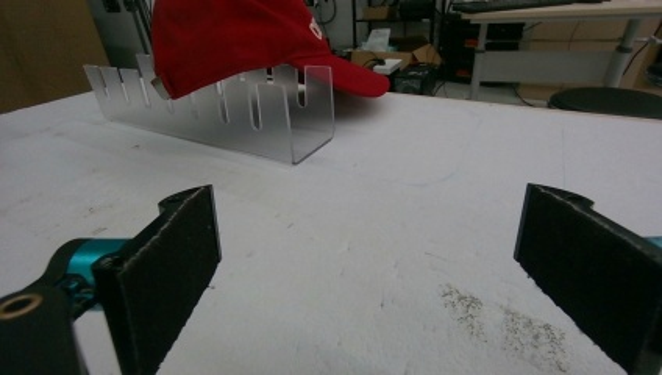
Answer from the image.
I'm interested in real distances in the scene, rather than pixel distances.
- Calculate the distance from pixel <274, 60> to pixel <586, 69>.
- ~181.0 cm
- Calculate the distance from pixel <467, 185> to pixel <92, 192>.
- ~28.6 cm
- Calculate the distance from pixel <456, 308> to pixel <203, 319>.
- ~11.7 cm
